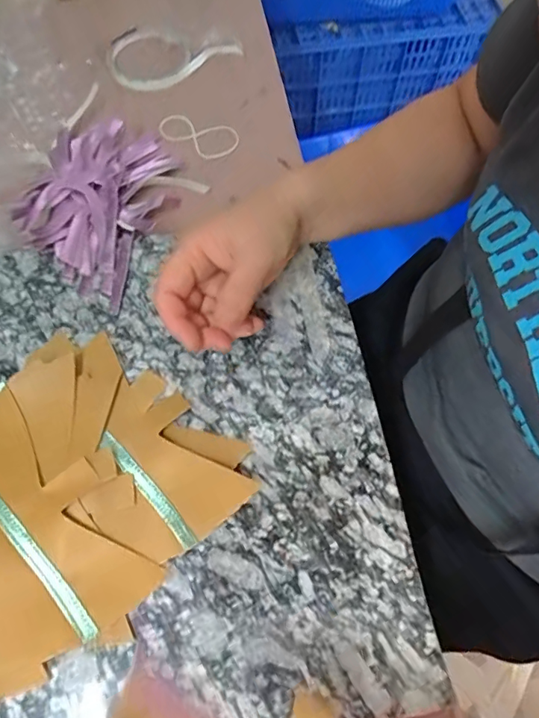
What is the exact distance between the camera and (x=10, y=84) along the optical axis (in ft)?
1.539

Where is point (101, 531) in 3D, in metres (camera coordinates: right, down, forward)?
(-0.104, 0.107, 0.306)

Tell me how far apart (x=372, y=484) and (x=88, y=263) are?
269 millimetres

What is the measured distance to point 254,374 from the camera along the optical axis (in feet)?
1.165

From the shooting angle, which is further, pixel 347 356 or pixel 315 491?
pixel 347 356

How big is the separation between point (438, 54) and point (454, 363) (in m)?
1.034

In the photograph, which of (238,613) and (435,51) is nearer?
(238,613)

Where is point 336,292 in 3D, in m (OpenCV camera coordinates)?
(0.052, -0.052, 0.385)

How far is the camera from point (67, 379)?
13.36 inches

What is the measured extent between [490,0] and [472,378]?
44.98 inches

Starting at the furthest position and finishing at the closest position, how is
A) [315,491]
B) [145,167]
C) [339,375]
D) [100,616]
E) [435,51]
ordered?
[435,51] → [145,167] → [339,375] → [315,491] → [100,616]

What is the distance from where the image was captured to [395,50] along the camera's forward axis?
1.076 m

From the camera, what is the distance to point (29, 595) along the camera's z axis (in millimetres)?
285

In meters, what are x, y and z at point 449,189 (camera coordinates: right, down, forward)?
(0.150, -0.141, 0.412)

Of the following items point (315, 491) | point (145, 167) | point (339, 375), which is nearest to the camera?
point (315, 491)

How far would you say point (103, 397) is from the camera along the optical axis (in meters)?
0.344

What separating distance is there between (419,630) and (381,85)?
1162 mm

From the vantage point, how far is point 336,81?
1.104 m

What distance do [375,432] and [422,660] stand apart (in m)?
0.134

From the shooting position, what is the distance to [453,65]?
1117 millimetres

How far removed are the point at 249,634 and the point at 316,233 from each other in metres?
0.276

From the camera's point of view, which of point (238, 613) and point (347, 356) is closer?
point (238, 613)

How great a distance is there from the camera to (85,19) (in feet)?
1.695
